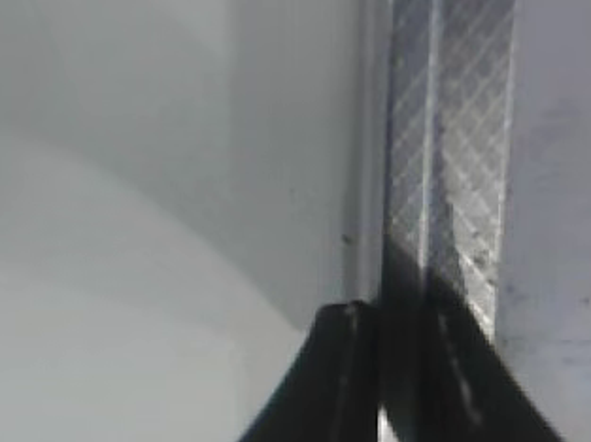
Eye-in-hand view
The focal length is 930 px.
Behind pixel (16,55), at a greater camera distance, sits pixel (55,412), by 2.2 centimetres.
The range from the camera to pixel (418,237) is 12.8 centimetres.
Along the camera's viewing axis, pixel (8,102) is 11.5 centimetres out.
